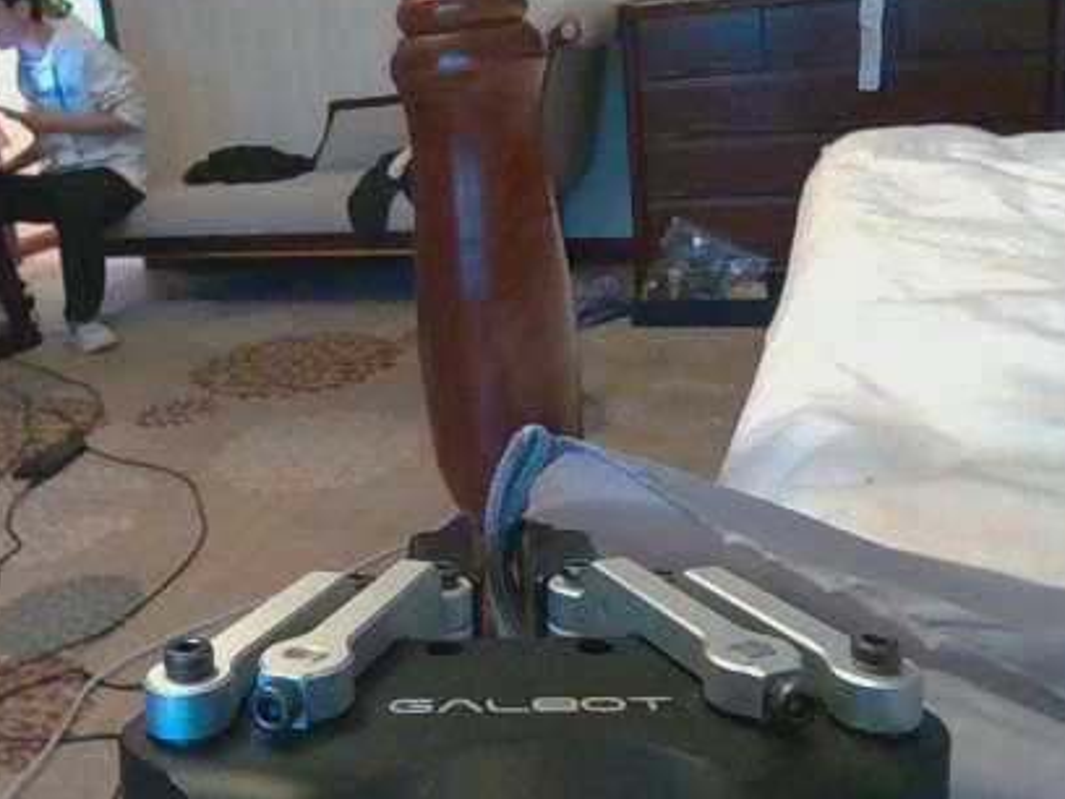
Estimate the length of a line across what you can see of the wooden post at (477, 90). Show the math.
Real size ≈ 7.9 cm
Opposite edges: (402, 99), (539, 84)
Size in pixels = √((539 − 402)² + (99 − 84)²) = 138 px
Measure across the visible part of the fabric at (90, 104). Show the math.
Real size ≈ 34.3 cm
Opposite edges: (33, 108), (143, 102)
Size in pixels = √((143 − 33)² + (108 − 102)²) = 110 px
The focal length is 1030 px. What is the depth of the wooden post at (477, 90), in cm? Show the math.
Distance from the camera = focal length × real size ÷ size in pixels = 1030 × 7.9 ÷ 138 = 59.0 cm
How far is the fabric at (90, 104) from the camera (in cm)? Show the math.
Distance from the camera = focal length × real size ÷ size in pixels = 1030 × 34.3 ÷ 110 = 321.2 cm
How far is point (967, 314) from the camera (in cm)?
63.9
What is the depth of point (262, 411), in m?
2.507
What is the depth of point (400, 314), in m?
3.264
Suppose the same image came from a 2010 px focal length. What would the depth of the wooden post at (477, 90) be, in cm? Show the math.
Distance from the camera = focal length × real size ÷ size in pixels = 2010 × 7.9 ÷ 138 = 115.1 cm
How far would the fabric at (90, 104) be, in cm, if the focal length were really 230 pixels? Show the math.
Distance from the camera = focal length × real size ÷ size in pixels = 230 × 34.3 ÷ 110 = 71.7 cm
